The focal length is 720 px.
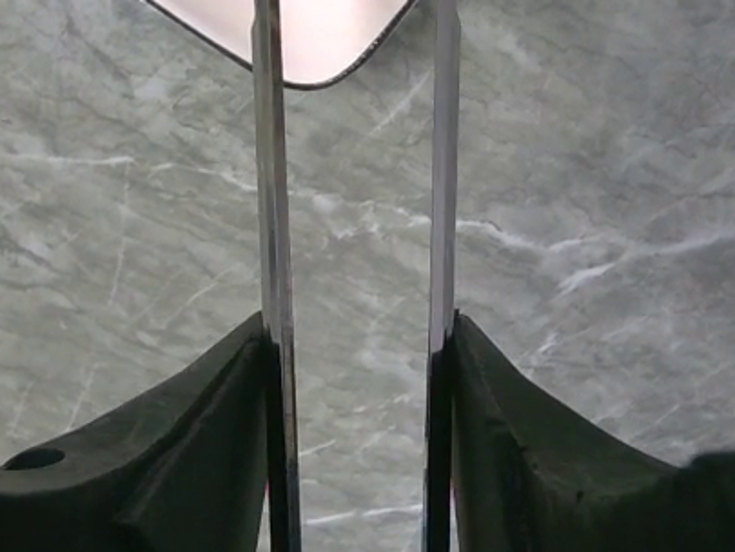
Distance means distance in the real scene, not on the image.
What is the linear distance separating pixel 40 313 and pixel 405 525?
0.634ft

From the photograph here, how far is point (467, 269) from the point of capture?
27.1 cm

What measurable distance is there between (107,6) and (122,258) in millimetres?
97

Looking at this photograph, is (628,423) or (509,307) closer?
(509,307)

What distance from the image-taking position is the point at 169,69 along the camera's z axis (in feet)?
0.79

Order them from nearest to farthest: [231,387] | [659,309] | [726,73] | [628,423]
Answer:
[231,387] < [726,73] < [659,309] < [628,423]

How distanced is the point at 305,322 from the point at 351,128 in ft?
0.28

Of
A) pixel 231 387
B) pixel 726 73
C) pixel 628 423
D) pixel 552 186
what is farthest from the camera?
pixel 628 423

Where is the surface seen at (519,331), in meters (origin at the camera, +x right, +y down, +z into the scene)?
(0.061, 0.022, 0.284)

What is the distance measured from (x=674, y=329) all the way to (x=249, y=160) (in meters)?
0.17

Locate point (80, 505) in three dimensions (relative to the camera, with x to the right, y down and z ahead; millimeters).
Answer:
(-22, 17, 55)

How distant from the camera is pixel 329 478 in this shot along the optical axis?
1.109ft

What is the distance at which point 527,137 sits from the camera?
241 millimetres

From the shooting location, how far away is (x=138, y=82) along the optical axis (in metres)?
0.24

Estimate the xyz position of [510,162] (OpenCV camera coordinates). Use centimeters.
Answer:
(5.0, -4.0, 24.7)

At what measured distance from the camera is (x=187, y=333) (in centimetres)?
30.0

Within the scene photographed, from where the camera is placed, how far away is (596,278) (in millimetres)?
268

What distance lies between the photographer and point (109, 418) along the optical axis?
0.09 meters

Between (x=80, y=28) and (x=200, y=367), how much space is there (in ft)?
0.56

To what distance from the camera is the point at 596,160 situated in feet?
0.80

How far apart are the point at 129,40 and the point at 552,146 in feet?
0.48

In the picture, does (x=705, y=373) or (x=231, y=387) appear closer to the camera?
(x=231, y=387)

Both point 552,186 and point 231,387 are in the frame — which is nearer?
point 231,387
